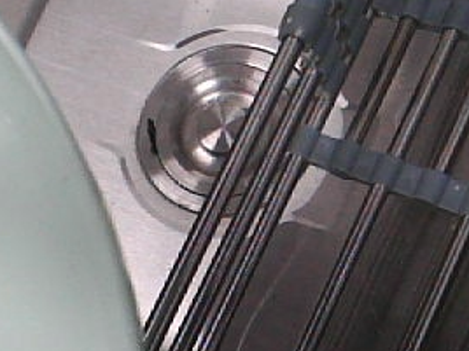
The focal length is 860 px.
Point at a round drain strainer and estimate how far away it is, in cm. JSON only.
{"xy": [195, 110], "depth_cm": 50.3}
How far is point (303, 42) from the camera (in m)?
0.290
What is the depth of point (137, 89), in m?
0.519
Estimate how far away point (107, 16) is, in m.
0.540
